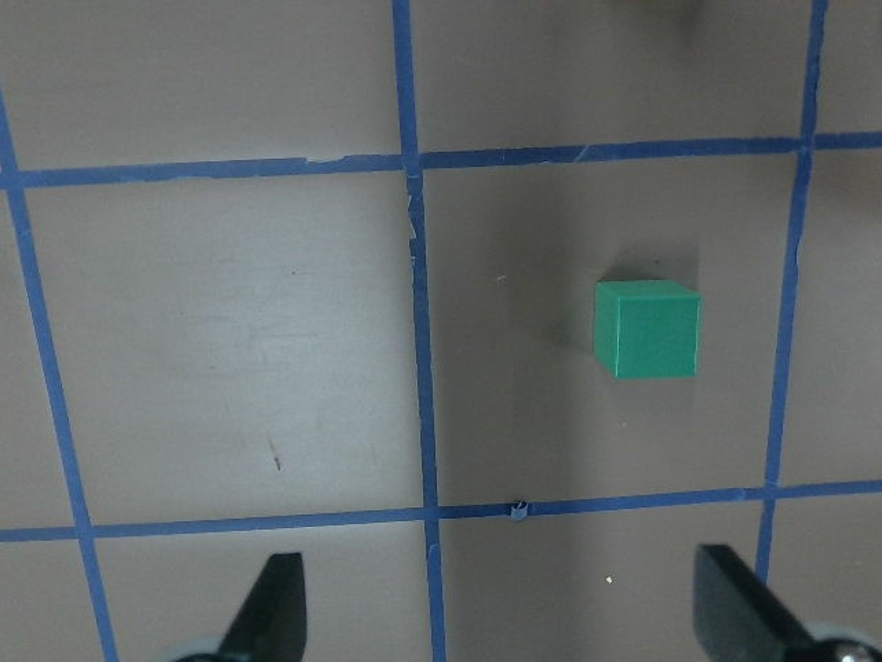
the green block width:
2.5 inches.
